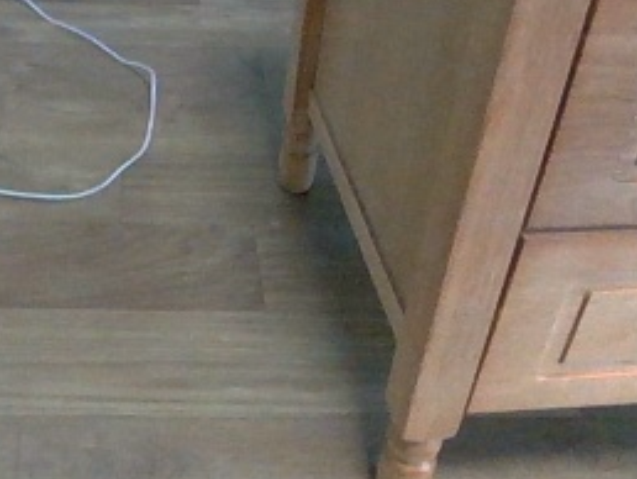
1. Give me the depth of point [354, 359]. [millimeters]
Around 836mm.
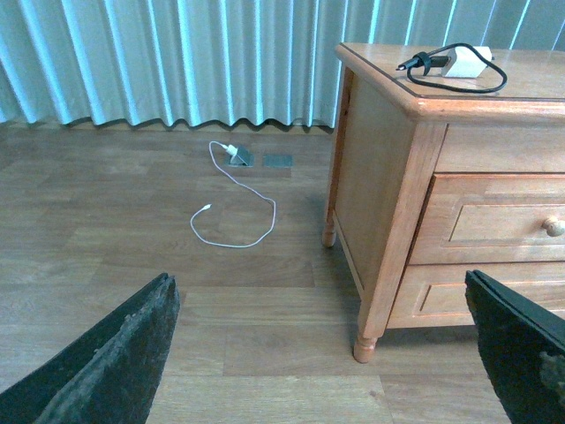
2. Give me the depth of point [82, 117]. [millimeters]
Around 1703mm.
